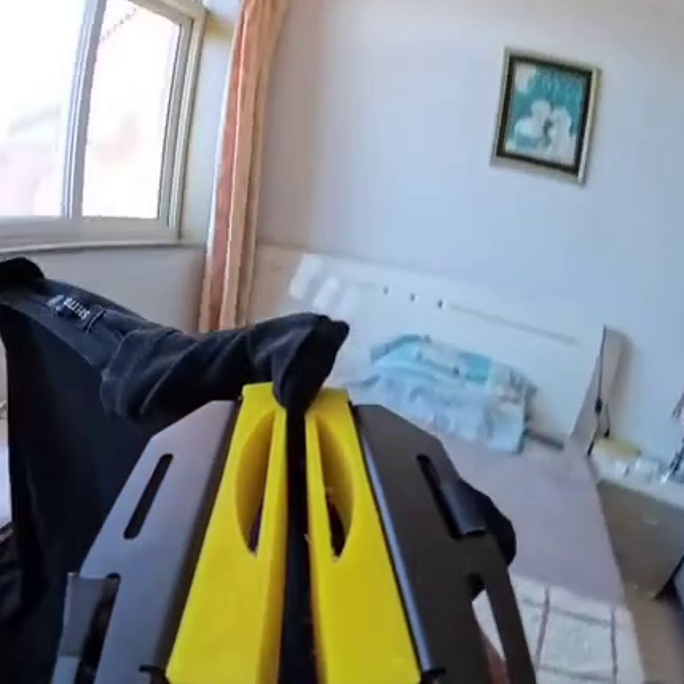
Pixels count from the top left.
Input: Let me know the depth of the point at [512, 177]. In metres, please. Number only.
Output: 2.185
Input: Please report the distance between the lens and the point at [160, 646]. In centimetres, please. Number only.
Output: 5.3
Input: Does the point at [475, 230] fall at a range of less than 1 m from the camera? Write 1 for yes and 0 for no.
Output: 0
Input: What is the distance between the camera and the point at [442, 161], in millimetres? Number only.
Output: 2281
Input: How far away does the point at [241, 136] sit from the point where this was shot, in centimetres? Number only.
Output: 221.6
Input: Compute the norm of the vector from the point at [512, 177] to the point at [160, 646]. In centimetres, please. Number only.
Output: 248.2
